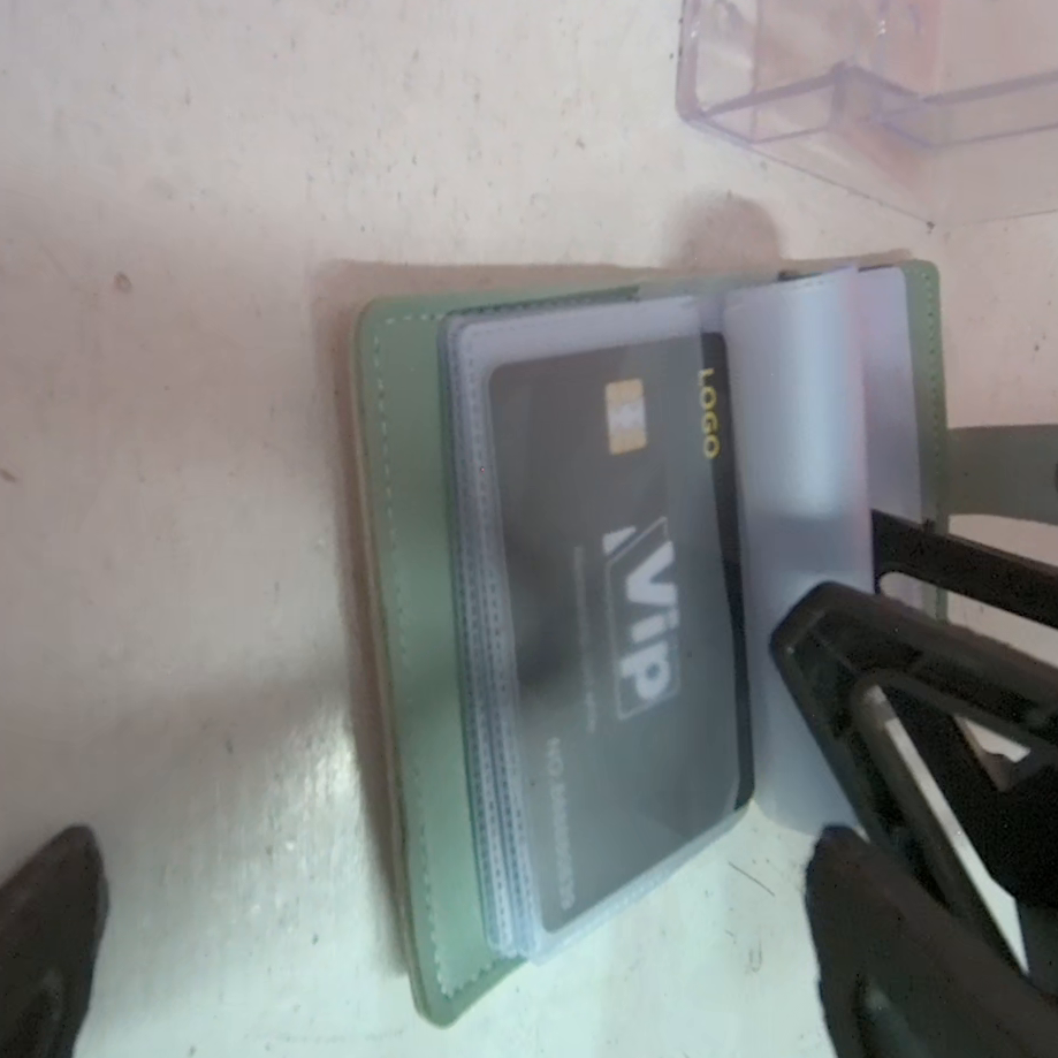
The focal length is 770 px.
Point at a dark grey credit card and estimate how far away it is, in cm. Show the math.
Position in the image: (613, 428)
Edges: (604, 351), (646, 872)
Span in pixels = sqrt((646 - 604)^2 + (872 - 351)^2) = 523 px
Actual span ≈ 9.2 cm
Depth = focal length * actual span / span in pixels = 770 * 9.2 / 523 = 13.5 cm
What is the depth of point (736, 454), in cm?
15.4
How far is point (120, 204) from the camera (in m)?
0.094
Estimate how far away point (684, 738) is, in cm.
15.1
